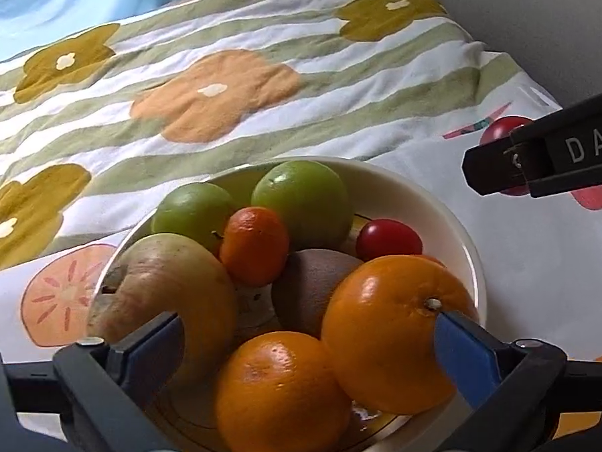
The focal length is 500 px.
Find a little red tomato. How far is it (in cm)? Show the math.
Position in the image: (388, 237)
Edge pixels: (355, 242), (418, 234)
Span in pixels = sqrt((418 - 355)^2 + (242 - 234)^2) = 64 px
Actual span: about 3.3 cm
Depth = focal length * actual span / span in pixels = 500 * 3.3 / 64 = 25.8 cm
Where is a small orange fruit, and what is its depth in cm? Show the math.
Position in the image: (257, 245)
Edge pixels: (245, 285), (265, 208)
Span in pixels = sqrt((265 - 245)^2 + (285 - 208)^2) = 80 px
Actual span: about 3.8 cm
Depth = focal length * actual span / span in pixels = 500 * 3.8 / 80 = 23.8 cm
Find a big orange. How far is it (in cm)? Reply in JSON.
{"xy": [395, 332], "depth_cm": 16.7}
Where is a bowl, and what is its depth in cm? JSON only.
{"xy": [444, 239], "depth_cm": 25.5}
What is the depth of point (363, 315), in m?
0.173
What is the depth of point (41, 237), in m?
0.593
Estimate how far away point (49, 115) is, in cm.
86.8
